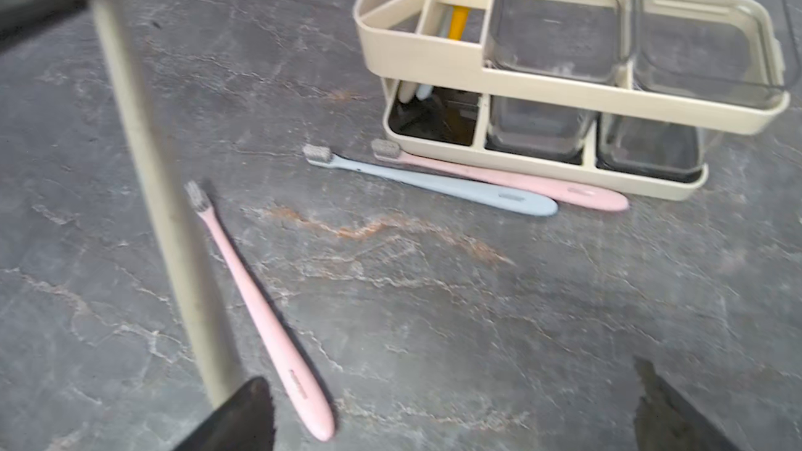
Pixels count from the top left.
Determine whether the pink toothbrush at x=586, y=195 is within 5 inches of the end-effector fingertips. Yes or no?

No

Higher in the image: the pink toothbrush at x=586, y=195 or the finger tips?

The pink toothbrush at x=586, y=195

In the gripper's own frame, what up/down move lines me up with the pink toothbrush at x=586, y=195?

Down by 2.2 inches

